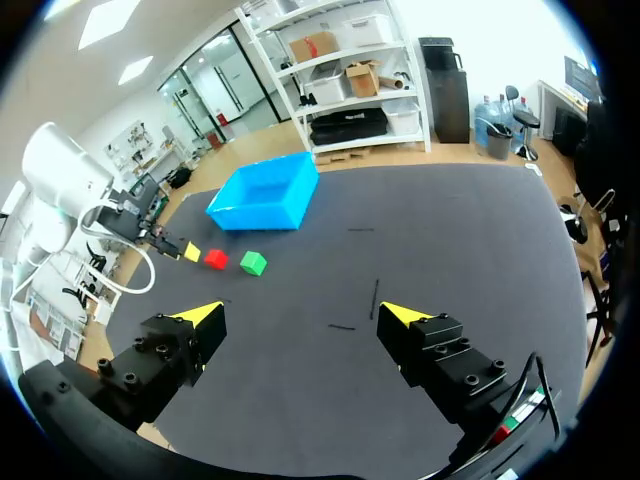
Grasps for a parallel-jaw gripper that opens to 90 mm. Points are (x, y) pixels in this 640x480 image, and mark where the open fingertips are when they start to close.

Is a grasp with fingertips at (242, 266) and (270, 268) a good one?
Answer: Yes

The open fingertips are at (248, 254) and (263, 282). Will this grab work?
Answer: Yes

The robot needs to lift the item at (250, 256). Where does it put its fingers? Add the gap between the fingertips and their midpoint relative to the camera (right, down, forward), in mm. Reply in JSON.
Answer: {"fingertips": [[247, 283], [261, 249]], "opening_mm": 73, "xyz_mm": [-99, 60, 374]}

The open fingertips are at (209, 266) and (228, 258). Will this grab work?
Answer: Yes

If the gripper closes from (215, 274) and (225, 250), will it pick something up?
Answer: Yes

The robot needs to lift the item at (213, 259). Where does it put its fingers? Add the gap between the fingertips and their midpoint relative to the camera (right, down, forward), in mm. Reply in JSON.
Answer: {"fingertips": [[210, 272], [227, 251]], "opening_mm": 62, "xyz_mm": [-192, 61, 421]}

